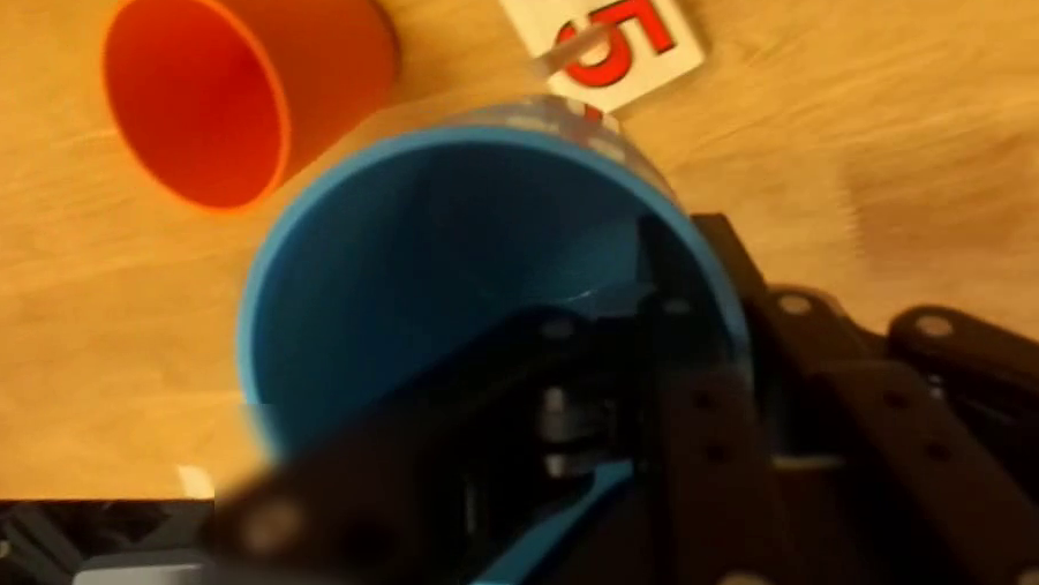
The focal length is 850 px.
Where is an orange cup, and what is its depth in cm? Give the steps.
Pixel: (216, 89)
Edge pixels: (106, 96), (386, 96)
Apparent size = 386 - 106 = 280 px
Real size ≈ 9.5 cm
Depth = focal length · real size / apparent size = 850 · 9.5 / 280 = 28.8 cm
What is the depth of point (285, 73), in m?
0.258
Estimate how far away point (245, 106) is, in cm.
32.7
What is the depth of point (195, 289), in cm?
43.5
